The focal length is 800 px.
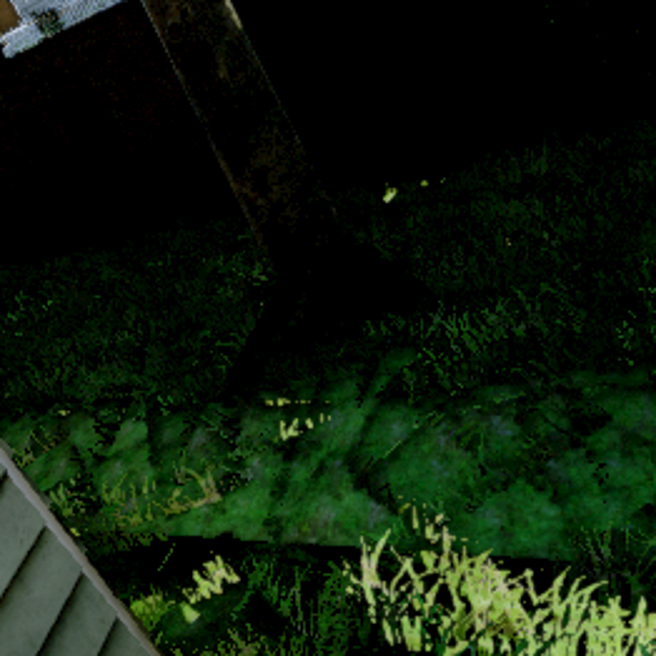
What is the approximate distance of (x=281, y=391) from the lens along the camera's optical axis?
18.2 feet

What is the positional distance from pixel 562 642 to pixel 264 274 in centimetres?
372

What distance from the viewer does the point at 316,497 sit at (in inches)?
185

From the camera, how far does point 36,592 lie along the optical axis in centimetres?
266

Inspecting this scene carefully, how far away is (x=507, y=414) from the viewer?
470cm

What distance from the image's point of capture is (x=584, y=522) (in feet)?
13.3

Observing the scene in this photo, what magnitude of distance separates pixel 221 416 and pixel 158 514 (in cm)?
83

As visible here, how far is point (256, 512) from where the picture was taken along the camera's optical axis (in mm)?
4755

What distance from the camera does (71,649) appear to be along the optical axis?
110 inches

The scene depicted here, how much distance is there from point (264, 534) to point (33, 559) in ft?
6.74

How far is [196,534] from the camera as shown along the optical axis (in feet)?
15.7

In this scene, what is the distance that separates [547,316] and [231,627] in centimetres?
250

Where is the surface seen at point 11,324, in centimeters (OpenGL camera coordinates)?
(-337, 3, -806)

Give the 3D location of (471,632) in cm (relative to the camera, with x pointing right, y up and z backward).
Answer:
(53, -124, -378)

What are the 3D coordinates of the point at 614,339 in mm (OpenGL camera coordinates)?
(1416, -14, -4684)

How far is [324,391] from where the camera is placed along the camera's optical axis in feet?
17.7
